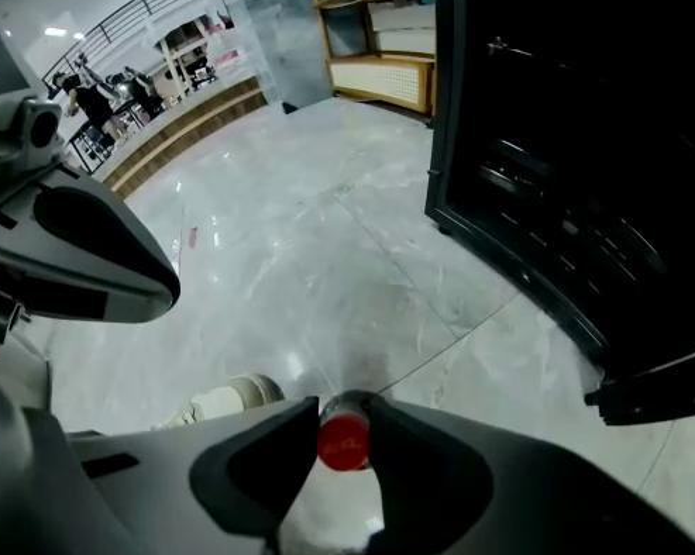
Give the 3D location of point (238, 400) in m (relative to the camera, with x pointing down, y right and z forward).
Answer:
(0.145, -0.130, 0.212)

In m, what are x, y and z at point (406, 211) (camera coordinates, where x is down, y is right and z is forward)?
(-0.125, 0.112, 0.394)

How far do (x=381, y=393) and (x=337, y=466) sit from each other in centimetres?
17.1

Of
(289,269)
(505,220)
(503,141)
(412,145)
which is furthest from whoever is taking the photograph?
(412,145)

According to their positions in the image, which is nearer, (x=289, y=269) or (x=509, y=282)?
(x=509, y=282)

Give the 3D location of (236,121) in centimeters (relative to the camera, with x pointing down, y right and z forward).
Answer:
(-103.4, -71.4, 114.6)

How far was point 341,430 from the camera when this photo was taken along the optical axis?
0.094m

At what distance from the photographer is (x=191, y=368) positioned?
0.303m

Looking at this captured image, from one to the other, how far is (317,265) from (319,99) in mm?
1072

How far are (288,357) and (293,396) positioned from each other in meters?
0.057

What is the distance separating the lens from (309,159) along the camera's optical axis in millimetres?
578

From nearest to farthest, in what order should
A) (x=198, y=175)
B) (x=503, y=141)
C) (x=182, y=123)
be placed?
(x=503, y=141) < (x=198, y=175) < (x=182, y=123)

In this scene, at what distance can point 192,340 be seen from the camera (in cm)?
33.3

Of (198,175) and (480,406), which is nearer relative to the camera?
(480,406)

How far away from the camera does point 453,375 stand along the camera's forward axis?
0.770 ft

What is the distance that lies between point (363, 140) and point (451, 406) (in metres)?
0.685

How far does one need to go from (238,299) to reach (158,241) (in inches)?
18.90

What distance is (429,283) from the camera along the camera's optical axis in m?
0.307

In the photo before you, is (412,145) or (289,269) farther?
(412,145)

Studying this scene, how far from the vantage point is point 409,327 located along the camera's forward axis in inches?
10.96

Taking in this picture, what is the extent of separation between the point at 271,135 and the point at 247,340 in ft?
2.804

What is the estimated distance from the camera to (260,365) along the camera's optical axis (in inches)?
11.31

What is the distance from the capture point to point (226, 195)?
0.577 meters
